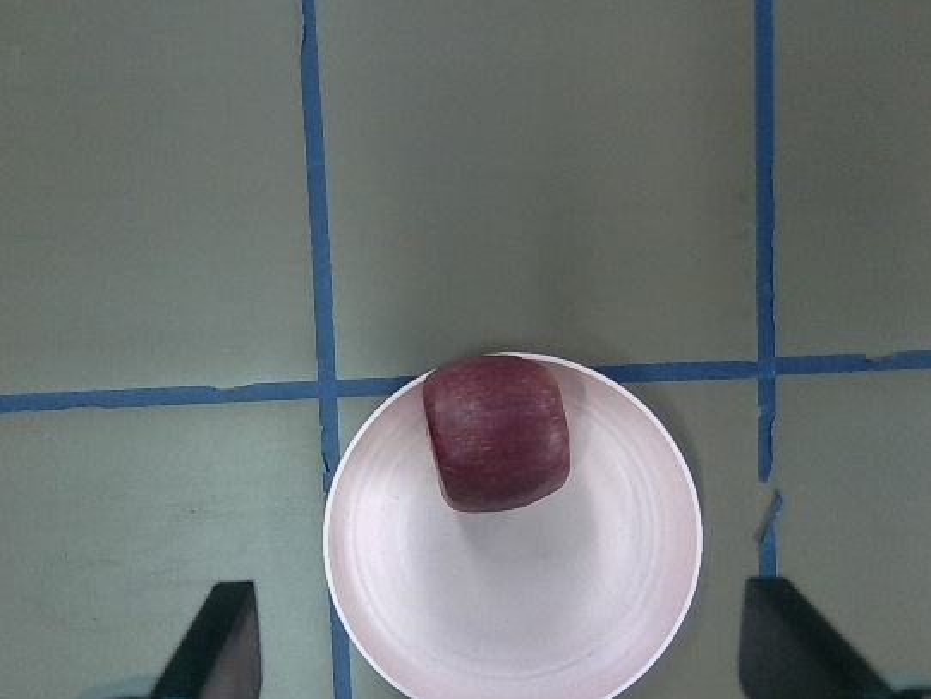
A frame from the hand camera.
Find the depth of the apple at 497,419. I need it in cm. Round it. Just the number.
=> 36
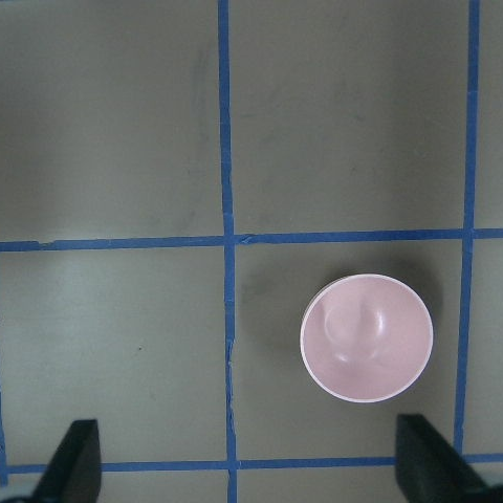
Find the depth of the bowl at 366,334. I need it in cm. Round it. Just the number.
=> 49
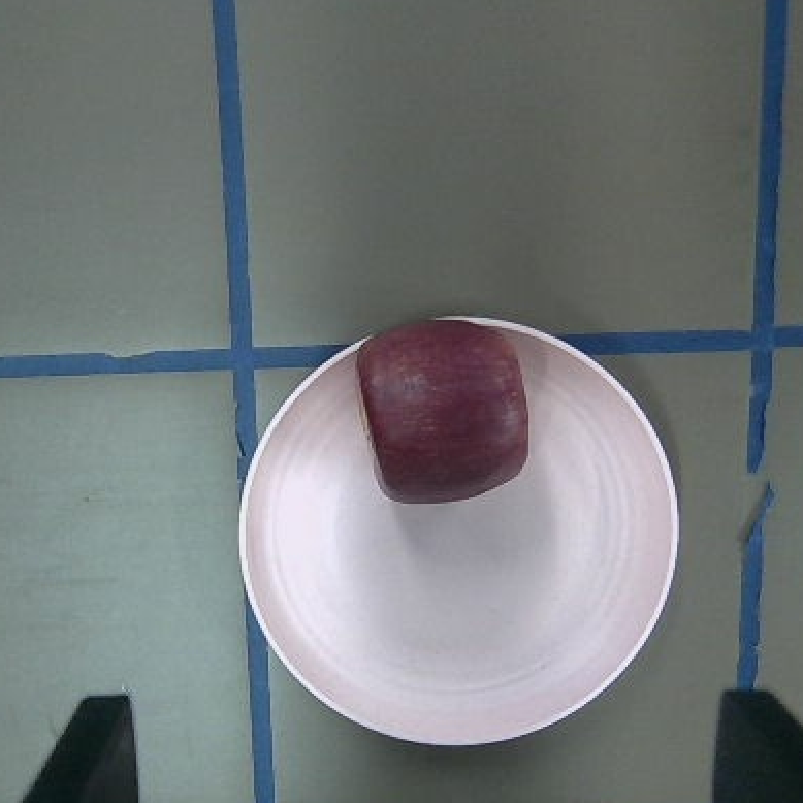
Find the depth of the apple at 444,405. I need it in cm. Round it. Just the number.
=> 37
